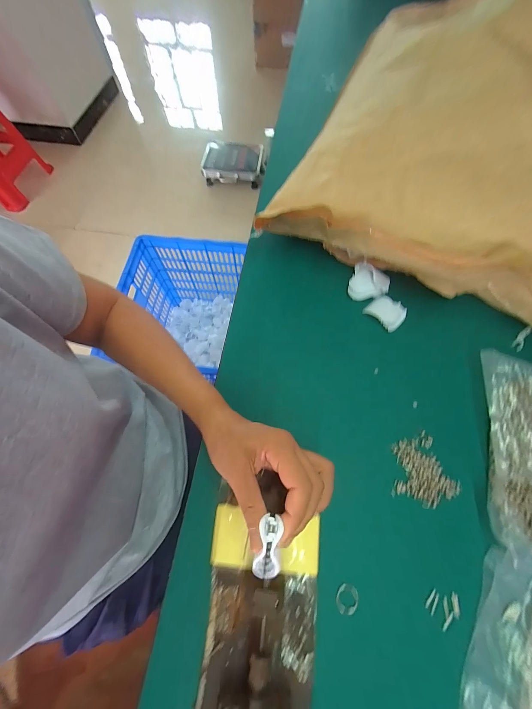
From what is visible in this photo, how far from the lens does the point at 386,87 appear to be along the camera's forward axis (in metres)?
0.422

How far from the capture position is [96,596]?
0.324m

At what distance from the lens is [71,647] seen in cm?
32.7

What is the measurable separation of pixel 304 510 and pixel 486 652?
0.758 ft

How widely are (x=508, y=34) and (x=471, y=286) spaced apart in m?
0.314

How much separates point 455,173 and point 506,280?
0.503ft

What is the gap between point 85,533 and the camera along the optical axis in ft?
0.800

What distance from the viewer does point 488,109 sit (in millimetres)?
338

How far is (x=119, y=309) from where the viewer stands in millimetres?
327

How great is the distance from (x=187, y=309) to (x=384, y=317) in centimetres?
94.5

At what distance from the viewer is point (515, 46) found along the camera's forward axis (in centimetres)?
32.6

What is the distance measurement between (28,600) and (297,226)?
459 mm

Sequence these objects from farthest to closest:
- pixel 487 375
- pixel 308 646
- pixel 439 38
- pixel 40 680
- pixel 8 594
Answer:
pixel 439 38, pixel 40 680, pixel 487 375, pixel 308 646, pixel 8 594

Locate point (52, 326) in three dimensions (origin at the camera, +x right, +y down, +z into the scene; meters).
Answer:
(-0.211, -0.028, 0.260)

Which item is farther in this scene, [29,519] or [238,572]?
[238,572]

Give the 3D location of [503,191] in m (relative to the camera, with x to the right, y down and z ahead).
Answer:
(0.290, -0.199, 0.321)

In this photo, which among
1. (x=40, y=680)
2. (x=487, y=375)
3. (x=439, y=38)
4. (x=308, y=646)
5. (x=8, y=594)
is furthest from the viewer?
(x=439, y=38)

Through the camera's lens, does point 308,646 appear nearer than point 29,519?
No

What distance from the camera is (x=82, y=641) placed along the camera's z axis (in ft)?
1.078

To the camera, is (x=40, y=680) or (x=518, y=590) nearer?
(x=518, y=590)

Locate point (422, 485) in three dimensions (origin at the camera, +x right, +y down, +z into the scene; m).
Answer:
(0.177, 0.147, 0.297)

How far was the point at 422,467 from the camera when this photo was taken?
0.303 m

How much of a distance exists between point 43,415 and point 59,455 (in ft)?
0.115
